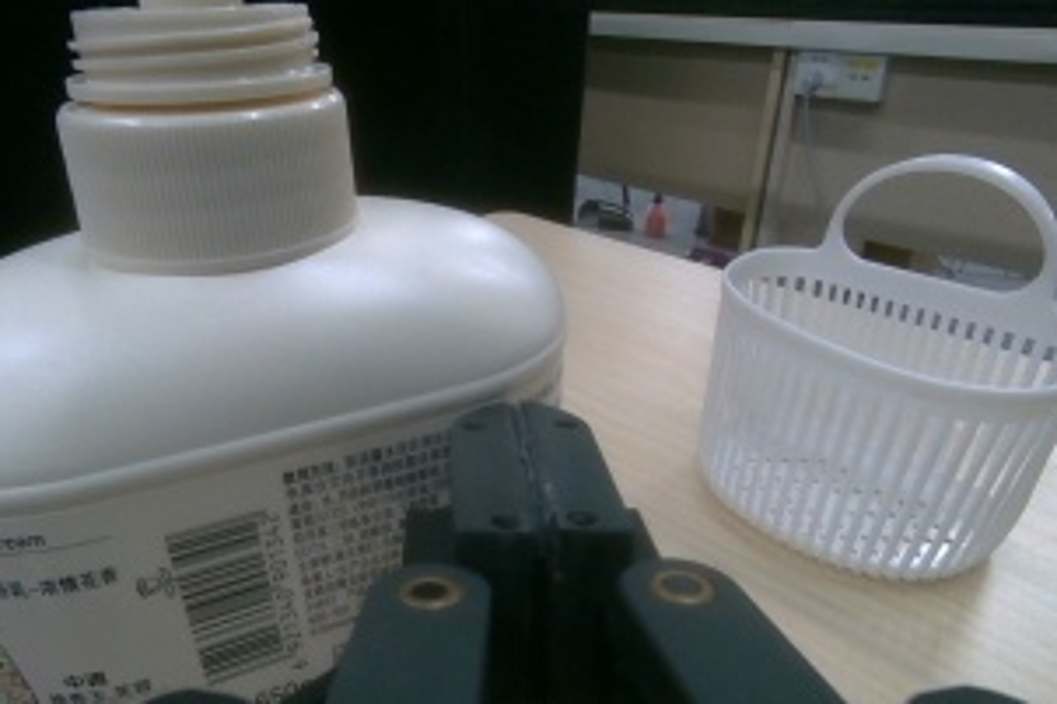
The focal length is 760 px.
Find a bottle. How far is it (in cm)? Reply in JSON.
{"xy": [148, 415], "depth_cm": 9.3}
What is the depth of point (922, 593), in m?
0.290
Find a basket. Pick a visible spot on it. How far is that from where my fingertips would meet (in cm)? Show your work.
Where the fingertips would meet: at (503, 460), depth ≈ 11.2 cm
Basket: at (901, 380), depth ≈ 24.6 cm
Forward = object depth − fingertip depth = 24.6 − 11.2 = 13.4 cm
Right of the fingertips ≈ 14.0 cm
Down from the fingertips ≈ -1.8 cm
Straight-line distance = √(forward² + right² + down²) = √(13.4² + 14.0² + (-1.8)²) = 19.5 cm
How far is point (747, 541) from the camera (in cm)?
31.8
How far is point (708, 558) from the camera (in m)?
0.310
